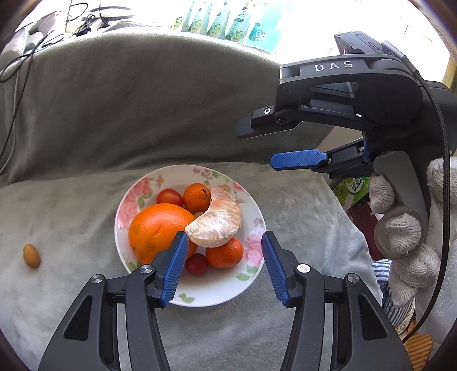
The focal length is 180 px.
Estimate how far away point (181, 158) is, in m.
0.291
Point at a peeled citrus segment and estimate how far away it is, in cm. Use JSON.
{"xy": [214, 227], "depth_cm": 15.7}
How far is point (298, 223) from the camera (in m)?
0.282
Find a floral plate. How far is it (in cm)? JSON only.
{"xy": [218, 286], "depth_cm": 16.5}
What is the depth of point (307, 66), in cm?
6.9
